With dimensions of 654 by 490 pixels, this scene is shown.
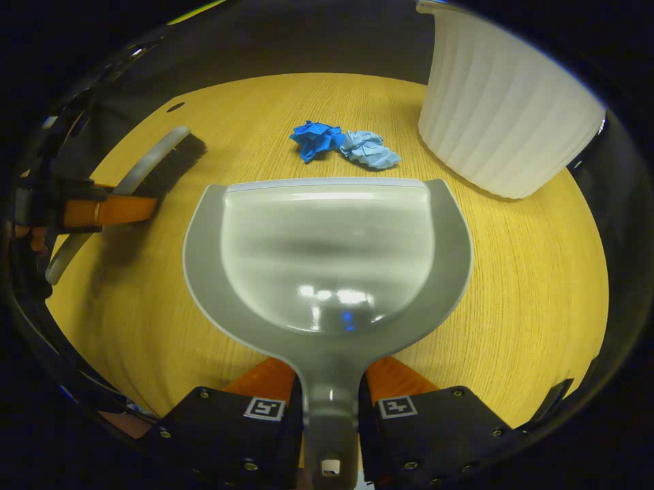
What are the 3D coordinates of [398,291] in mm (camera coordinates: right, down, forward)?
(50, 37, 143)

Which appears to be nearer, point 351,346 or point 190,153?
point 351,346

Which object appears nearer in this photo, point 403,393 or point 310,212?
point 403,393

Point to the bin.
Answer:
[504,109]

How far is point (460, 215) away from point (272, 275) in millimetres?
143

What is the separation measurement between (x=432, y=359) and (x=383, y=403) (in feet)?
0.263

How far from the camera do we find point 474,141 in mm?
140

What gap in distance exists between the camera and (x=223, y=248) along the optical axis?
159mm

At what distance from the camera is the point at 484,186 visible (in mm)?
172

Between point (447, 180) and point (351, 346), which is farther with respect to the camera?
point (447, 180)

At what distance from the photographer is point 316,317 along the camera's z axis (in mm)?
139

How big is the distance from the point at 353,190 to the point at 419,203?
0.056m

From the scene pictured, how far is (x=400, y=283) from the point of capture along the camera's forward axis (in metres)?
0.145

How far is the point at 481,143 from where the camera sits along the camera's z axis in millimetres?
135

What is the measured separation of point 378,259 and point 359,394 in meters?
0.102

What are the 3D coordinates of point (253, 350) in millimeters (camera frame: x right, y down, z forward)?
(-52, 84, 130)

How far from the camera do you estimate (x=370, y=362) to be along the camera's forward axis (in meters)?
0.101

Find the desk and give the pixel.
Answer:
(524, 286)

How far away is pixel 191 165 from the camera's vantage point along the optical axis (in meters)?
0.205
